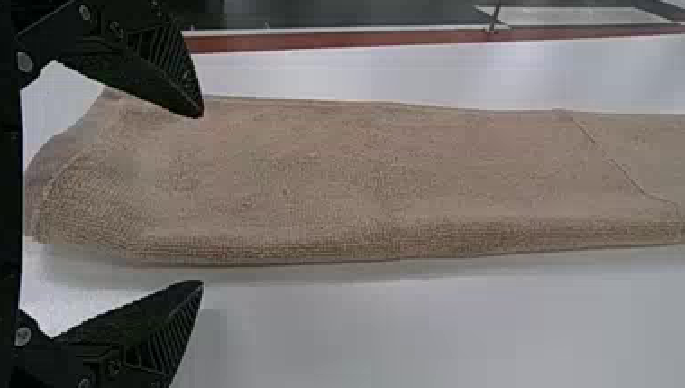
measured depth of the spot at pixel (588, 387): 18.8 centimetres
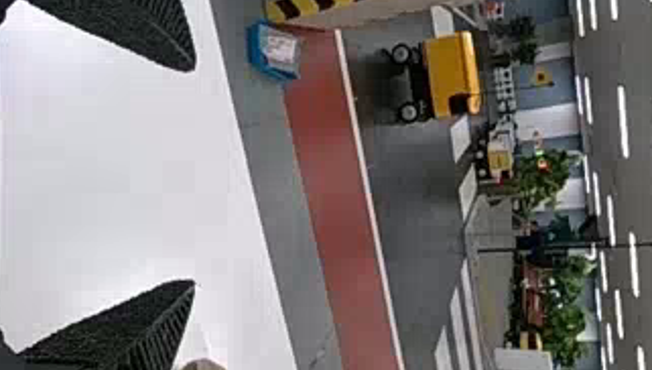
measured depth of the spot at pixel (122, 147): 44.6 centimetres
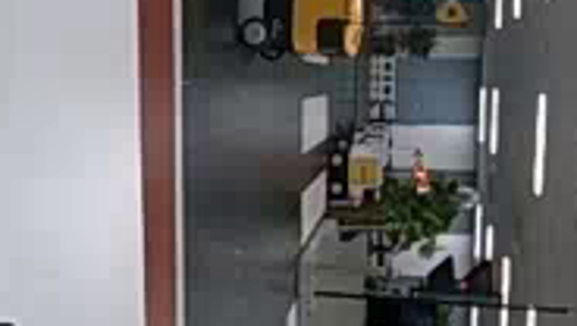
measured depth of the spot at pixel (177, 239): 320.5 centimetres
